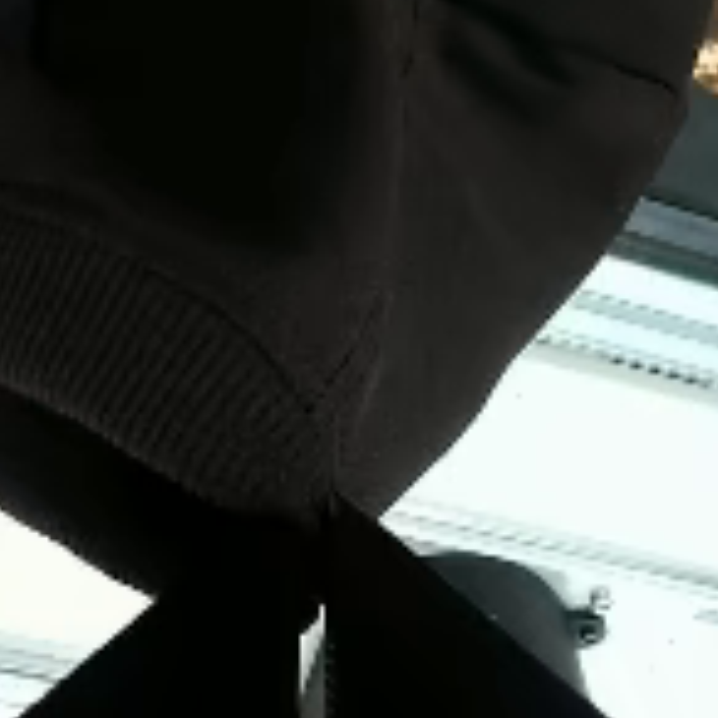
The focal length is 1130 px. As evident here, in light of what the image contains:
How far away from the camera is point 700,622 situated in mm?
490

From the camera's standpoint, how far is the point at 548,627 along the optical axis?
484mm

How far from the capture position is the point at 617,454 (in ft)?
1.452

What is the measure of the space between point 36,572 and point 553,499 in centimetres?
21.6

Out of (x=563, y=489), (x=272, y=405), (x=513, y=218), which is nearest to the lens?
(x=272, y=405)

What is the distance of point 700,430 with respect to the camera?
43.8 centimetres

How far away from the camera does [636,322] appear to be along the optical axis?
41.2 centimetres

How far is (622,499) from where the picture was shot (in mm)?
454

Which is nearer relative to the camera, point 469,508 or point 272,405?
point 272,405

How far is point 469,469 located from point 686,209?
0.128 metres

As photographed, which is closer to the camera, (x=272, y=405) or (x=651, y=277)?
(x=272, y=405)

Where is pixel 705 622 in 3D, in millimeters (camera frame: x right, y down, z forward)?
(149, 113, 490)

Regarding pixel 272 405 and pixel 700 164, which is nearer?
pixel 272 405

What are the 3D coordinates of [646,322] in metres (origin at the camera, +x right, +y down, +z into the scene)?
(0.103, -0.013, 0.412)

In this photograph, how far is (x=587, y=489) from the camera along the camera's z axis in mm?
451

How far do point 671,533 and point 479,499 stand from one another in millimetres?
81

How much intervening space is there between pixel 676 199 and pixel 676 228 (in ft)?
0.034

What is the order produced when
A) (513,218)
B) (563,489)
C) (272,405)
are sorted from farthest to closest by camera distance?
(563,489), (513,218), (272,405)

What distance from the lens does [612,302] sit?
407mm

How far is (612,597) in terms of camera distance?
0.482m

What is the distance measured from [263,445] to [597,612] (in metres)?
0.404

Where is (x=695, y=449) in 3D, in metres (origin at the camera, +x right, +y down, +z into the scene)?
(0.130, 0.035, 0.443)

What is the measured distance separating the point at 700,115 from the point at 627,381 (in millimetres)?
101
